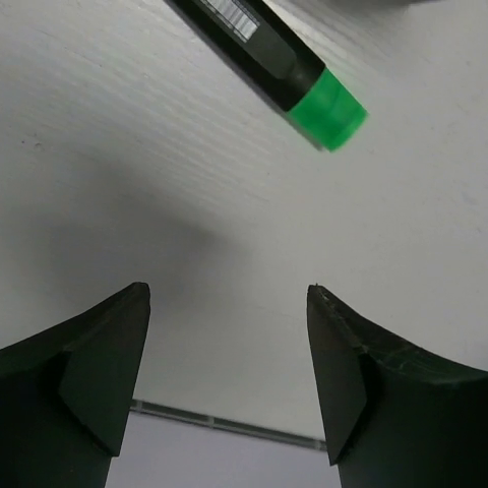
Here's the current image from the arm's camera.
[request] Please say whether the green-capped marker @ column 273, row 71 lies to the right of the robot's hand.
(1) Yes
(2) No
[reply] 1
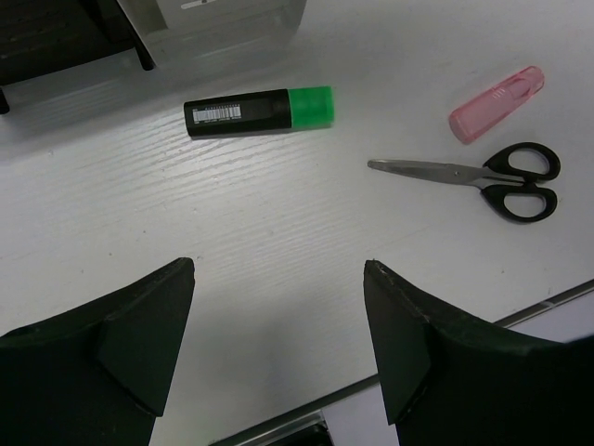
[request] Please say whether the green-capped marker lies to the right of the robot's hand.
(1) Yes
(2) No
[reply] 2
